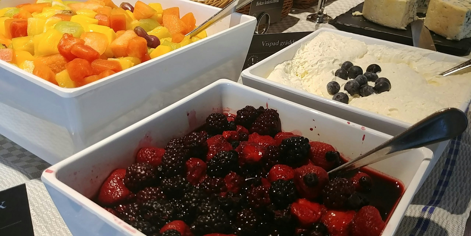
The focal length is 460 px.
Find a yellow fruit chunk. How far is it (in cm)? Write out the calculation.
Location: (84, 20)
Edges: (70, 18), (97, 22)
Size in pixels = √((97 - 70)² + (22 - 18)²) = 27 px
Real size ≈ 3.0 cm
Depth = focal length × real size / size in pixels = 460 × 3.0 / 27 = 51.1 cm
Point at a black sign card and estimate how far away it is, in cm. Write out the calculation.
Location: (270, 45)
Edges: (245, 59), (311, 31)
Size in pixels = √((311 - 245)² + (59 - 31)²) = 72 px
Real size ≈ 9.2 cm
Depth = focal length × real size / size in pixels = 460 × 9.2 / 72 = 58.8 cm
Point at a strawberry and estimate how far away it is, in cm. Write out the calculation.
Location: (310, 180)
Edges: (302, 196), (318, 166)
Size in pixels = √((318 - 302)² + (196 - 166)²) = 34 px
Real size ≈ 2.5 cm
Depth = focal length × real size / size in pixels = 460 × 2.5 / 34 = 33.8 cm
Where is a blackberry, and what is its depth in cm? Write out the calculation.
Location: (158, 212)
Edges: (140, 209), (174, 215)
Size in pixels = √((174 - 140)² + (215 - 209)²) = 35 px
Real size ≈ 2.5 cm
Depth = focal length × real size / size in pixels = 460 × 2.5 / 35 = 32.9 cm
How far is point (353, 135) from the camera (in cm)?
39.6
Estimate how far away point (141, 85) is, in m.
0.42
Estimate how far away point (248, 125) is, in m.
0.42
